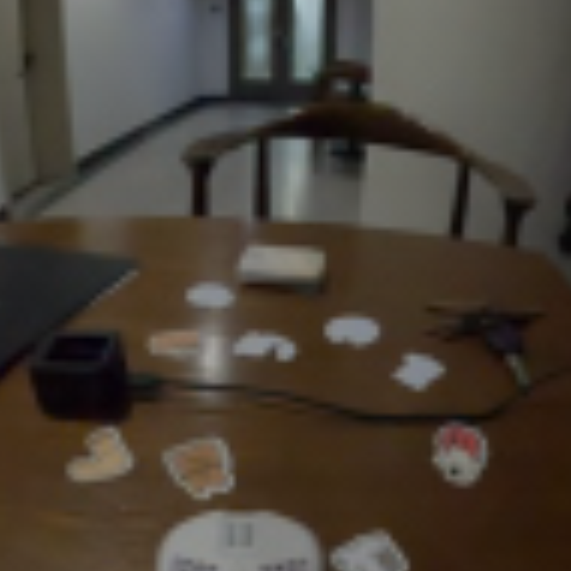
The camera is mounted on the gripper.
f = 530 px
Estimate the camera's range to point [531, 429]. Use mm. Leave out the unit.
295
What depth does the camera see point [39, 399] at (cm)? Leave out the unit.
28.0
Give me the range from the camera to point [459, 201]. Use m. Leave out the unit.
1.194
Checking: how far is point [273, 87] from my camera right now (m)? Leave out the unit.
6.752
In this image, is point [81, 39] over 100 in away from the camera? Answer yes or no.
Yes
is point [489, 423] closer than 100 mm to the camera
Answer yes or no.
No
